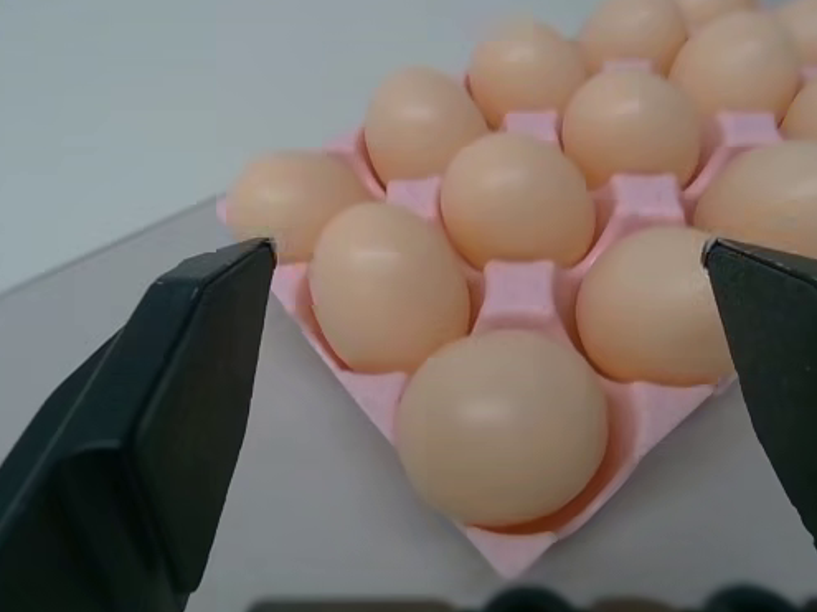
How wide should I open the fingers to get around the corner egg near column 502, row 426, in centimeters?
4.2 cm
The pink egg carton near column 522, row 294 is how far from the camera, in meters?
0.155 m
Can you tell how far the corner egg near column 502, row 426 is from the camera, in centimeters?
12.2 cm
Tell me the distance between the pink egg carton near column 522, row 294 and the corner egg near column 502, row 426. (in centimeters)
4.1 cm
